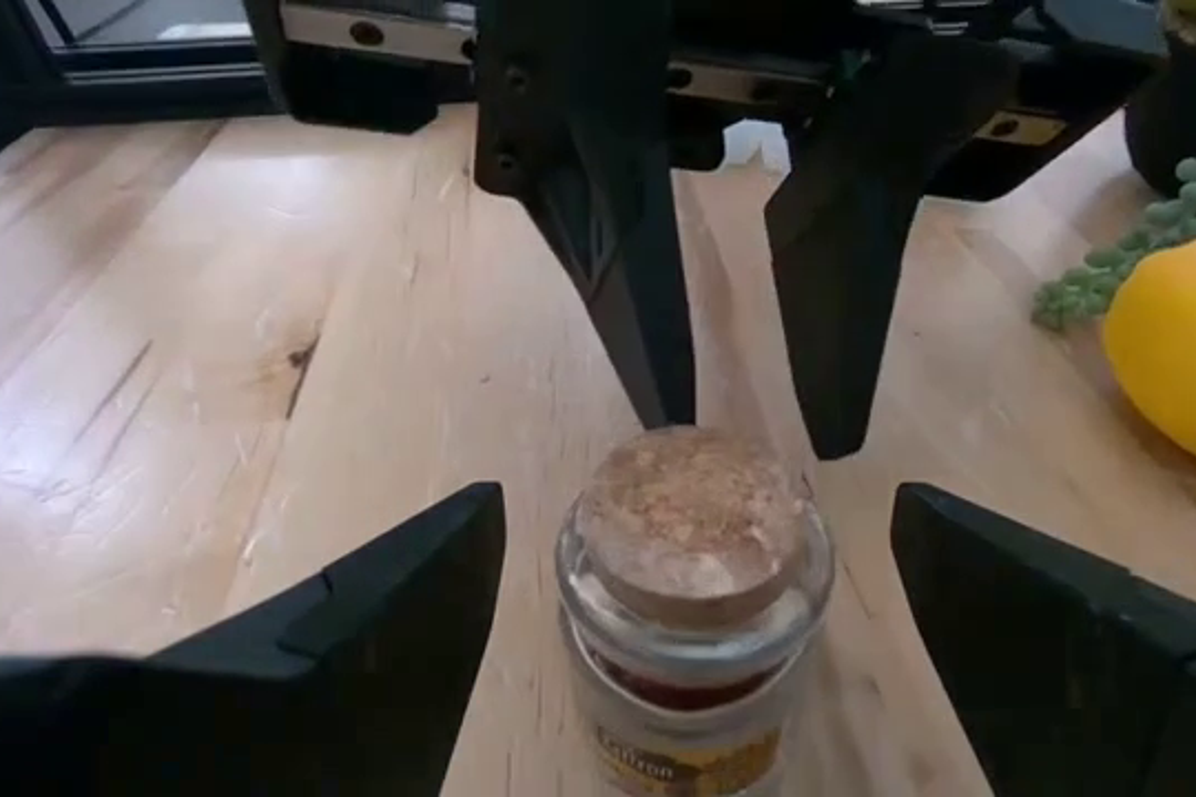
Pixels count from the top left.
(1) Determine the physical width of the cork lid.
(1) 29 millimetres
(2) 106 millimetres
(3) 202 millimetres
(4) 55 millimetres
Solution: 1
(2) what depth is the cork lid at
(1) 94 millimetres
(2) 62 millimetres
(3) 141 millimetres
Solution: 1
